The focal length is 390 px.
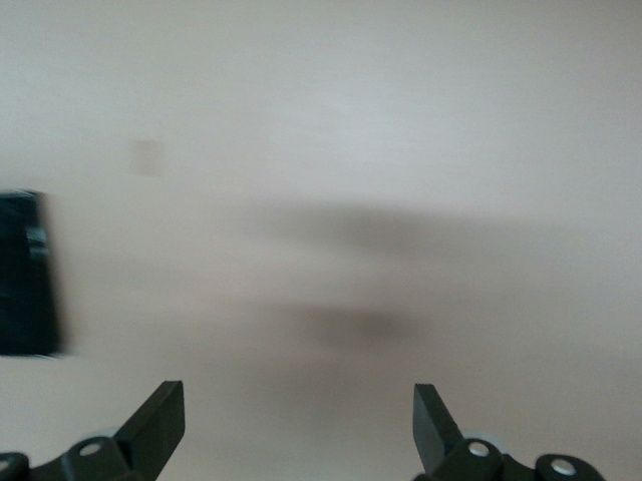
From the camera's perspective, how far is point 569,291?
0.976ft

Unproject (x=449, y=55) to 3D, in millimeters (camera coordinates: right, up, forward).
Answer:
(90, 136, 277)

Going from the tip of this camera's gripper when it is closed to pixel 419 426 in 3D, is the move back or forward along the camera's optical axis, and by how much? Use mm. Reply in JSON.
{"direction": "back", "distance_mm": 26}

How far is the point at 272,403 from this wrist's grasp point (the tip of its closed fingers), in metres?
0.209

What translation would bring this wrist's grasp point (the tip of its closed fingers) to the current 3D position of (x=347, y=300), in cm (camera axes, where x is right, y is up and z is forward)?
(3.0, 1.6, 16.0)

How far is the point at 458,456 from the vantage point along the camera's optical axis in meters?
0.101

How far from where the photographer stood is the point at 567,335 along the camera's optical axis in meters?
0.304

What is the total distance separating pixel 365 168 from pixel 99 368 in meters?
0.315

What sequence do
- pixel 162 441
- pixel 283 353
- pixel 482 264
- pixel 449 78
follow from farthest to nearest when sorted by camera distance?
pixel 283 353, pixel 482 264, pixel 449 78, pixel 162 441

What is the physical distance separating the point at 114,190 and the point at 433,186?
26.8 centimetres

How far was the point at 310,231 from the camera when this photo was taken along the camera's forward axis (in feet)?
1.042

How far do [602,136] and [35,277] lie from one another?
0.485 meters

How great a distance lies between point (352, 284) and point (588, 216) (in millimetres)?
184

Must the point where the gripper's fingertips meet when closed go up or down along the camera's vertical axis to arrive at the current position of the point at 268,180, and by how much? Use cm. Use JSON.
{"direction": "up", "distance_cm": 11.4}

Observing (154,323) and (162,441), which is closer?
(162,441)

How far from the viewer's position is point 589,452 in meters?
0.320

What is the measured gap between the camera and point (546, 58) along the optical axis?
268mm

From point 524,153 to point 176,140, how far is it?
271 mm

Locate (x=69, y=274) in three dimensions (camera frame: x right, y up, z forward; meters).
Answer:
(-0.237, -0.027, 0.359)

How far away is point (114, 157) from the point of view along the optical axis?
32.9cm

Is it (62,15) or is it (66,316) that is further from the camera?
(66,316)

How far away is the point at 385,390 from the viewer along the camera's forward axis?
0.335 meters

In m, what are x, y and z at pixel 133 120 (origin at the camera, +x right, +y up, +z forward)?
(-0.158, 0.103, 0.320)

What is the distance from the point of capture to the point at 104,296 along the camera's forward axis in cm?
35.8

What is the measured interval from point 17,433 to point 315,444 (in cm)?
31.6

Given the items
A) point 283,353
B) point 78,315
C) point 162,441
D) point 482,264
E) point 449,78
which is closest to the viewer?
point 162,441

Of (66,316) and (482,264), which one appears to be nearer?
(482,264)
